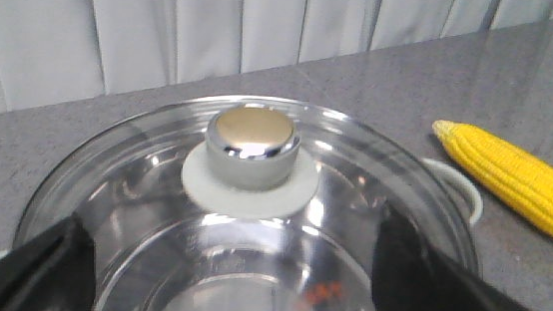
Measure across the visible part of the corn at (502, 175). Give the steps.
Physical size ≈ 4.9 cm
Edges: (492, 190), (522, 151)
Size in the image = √((522 − 492)² + (190 − 151)²) = 49 px
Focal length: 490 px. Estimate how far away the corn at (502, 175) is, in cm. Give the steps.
Depth = focal length × physical size ÷ size in the image = 490 × 4.9 ÷ 49 = 49.0 cm
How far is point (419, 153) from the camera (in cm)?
55.6
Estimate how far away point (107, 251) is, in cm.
29.9
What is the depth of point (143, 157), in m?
0.331
